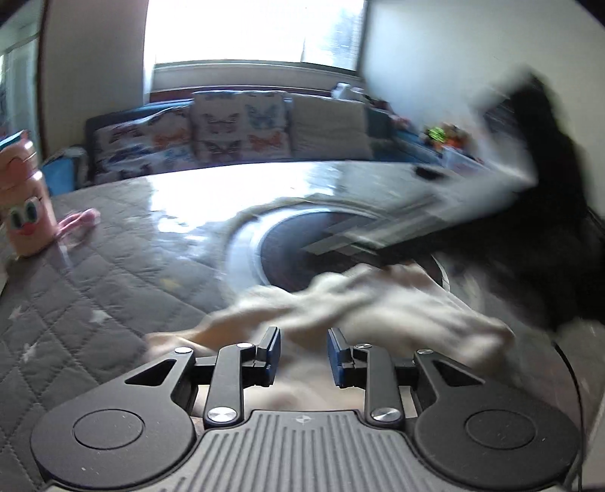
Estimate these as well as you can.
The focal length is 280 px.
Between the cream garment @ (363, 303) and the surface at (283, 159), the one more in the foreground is the cream garment @ (363, 303).
